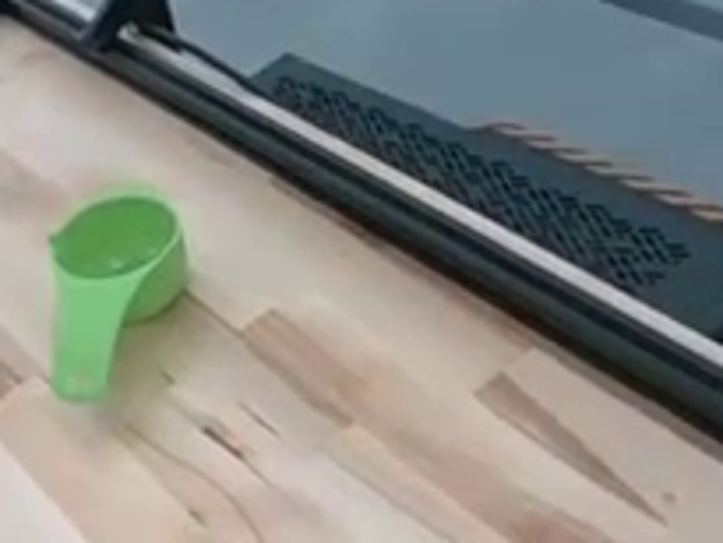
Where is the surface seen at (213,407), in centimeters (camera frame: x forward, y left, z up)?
(56.6, 7.4, -6.7)

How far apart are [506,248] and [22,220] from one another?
29.8 cm

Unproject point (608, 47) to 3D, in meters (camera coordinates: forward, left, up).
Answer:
(2.596, -0.484, 0.449)

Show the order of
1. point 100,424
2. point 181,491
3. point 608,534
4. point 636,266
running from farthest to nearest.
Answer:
point 636,266 > point 100,424 > point 181,491 > point 608,534

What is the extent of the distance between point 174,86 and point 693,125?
173.8cm

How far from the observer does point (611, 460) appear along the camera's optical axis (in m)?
0.519

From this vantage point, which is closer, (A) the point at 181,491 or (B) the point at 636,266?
(A) the point at 181,491

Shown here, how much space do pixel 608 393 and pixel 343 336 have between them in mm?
129

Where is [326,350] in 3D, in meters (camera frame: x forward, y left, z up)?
(0.589, 0.020, -0.041)

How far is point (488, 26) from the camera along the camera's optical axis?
2729 mm

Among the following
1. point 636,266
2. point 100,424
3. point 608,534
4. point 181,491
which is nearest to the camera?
point 608,534

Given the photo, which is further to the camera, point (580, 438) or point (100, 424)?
point (100, 424)

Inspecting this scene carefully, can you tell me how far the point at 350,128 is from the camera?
3.870ft

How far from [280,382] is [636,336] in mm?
165

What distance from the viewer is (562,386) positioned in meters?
0.554

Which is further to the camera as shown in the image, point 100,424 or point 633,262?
point 633,262

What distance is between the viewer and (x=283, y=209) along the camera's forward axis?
0.679 meters

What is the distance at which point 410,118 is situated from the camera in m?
1.213

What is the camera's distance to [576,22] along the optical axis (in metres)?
2.686

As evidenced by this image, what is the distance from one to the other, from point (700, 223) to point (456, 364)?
1.879 feet

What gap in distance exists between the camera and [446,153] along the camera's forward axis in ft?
3.811

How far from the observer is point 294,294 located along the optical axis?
0.624m

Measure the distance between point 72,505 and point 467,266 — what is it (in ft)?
0.766
